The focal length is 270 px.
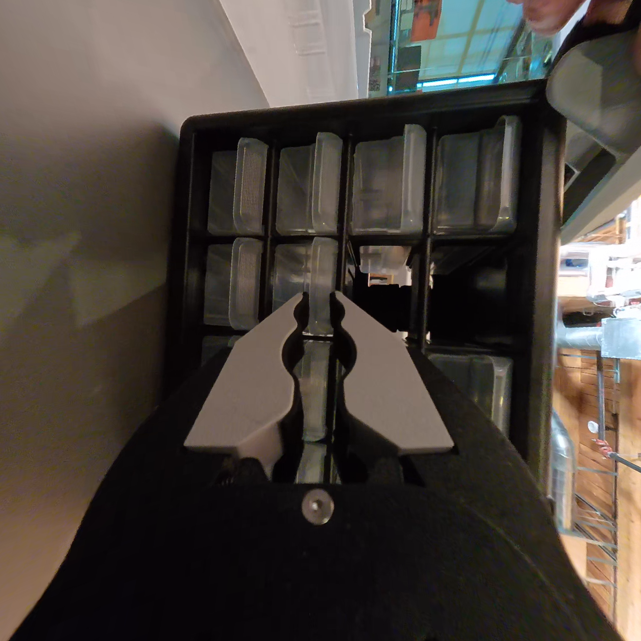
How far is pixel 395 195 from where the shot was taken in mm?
150

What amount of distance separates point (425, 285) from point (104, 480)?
0.14 metres

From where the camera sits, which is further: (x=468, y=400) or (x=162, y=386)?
(x=162, y=386)

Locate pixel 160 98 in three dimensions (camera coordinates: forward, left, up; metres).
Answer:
(0.159, 0.095, 0.131)

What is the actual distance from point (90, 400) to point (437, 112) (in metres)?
0.22

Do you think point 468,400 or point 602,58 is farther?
point 602,58

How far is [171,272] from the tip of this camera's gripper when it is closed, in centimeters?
9.6

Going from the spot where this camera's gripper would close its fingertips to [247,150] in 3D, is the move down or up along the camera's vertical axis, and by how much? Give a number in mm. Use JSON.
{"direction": "up", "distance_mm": 84}

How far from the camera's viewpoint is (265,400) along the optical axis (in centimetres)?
7.4

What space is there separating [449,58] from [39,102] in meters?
6.49

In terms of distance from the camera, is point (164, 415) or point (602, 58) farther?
point (602, 58)

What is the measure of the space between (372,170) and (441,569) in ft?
0.55

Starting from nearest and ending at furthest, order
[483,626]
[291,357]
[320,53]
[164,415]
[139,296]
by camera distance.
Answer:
[483,626] → [164,415] → [291,357] → [139,296] → [320,53]

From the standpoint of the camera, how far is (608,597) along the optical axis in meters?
2.88

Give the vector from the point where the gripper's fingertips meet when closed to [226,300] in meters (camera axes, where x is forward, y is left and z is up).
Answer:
(0.018, 0.060, -0.002)

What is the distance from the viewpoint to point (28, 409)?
0.345ft

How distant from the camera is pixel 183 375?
0.539 ft

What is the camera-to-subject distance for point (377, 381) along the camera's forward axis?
3.20 inches

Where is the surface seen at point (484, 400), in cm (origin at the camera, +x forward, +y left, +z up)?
(13.3, -8.1, -4.0)

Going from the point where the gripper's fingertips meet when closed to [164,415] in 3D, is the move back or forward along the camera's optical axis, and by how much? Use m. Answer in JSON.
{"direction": "back", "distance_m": 0.082}

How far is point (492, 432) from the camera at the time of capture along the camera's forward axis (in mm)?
67

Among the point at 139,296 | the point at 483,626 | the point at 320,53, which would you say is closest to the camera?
the point at 483,626

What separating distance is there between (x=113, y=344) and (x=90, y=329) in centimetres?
1.4

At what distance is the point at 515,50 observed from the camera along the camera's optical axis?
4150mm

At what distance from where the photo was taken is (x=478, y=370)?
0.441 ft

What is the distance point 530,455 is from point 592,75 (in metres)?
0.17

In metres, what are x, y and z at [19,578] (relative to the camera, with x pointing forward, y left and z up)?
(0.105, 0.118, -0.101)
